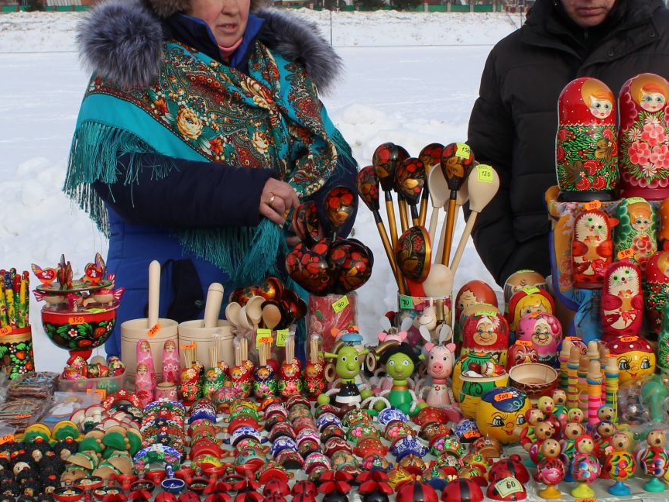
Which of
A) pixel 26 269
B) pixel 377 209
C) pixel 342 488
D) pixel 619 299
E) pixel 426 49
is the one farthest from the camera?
pixel 426 49

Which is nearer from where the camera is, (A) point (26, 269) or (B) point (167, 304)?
(B) point (167, 304)

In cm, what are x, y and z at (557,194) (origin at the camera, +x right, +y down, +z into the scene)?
(56, -14, 256)

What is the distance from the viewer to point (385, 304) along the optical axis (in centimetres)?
490

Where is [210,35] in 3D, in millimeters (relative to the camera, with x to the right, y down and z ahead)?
(-341, -592, 2805)

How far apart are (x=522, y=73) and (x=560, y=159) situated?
690mm

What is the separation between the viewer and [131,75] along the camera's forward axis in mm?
2686

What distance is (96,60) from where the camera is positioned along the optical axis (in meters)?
2.73

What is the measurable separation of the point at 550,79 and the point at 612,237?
2.75 feet

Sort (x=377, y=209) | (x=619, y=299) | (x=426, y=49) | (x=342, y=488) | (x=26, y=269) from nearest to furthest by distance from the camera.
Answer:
1. (x=342, y=488)
2. (x=619, y=299)
3. (x=377, y=209)
4. (x=26, y=269)
5. (x=426, y=49)

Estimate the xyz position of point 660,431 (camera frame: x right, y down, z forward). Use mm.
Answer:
(624, 343, 1969)

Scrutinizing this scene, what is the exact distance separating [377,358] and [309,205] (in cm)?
50

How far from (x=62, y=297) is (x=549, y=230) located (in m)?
1.31

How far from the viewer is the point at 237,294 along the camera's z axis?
2628mm

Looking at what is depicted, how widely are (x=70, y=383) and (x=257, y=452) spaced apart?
60cm

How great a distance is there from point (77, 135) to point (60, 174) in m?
3.95

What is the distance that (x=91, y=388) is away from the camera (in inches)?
93.5

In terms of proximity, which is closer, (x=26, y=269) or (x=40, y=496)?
(x=40, y=496)

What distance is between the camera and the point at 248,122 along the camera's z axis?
286 cm

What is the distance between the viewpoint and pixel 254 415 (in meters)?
2.18

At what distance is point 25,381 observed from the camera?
2.43 metres

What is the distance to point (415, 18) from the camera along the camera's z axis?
34.0 meters

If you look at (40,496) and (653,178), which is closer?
(40,496)
